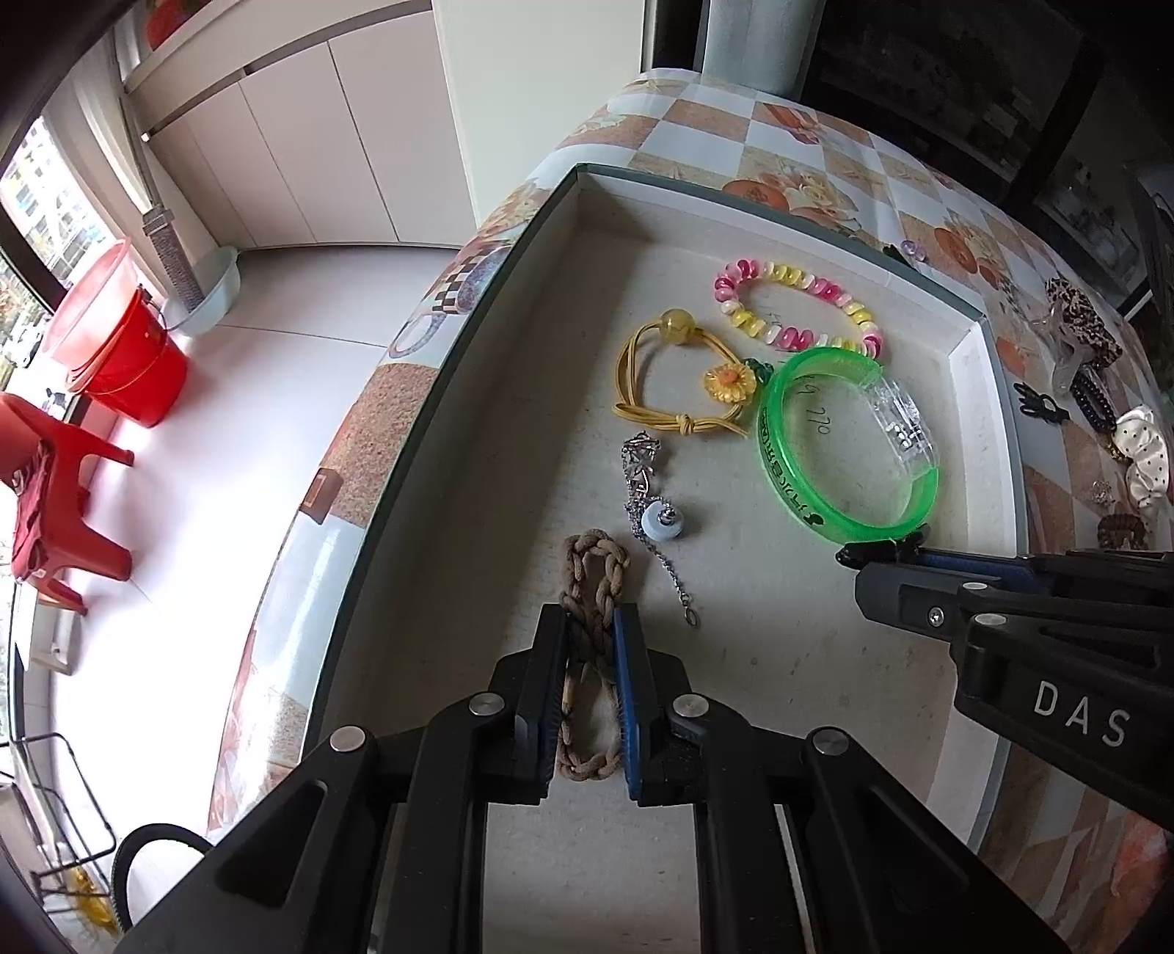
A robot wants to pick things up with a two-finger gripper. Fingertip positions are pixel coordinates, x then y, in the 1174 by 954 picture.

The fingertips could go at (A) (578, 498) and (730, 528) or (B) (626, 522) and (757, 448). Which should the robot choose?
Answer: A

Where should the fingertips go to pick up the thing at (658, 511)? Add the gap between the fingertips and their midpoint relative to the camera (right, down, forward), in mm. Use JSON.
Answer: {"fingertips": [[693, 564], [698, 411]], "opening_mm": 53, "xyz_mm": [33, -6, 142]}

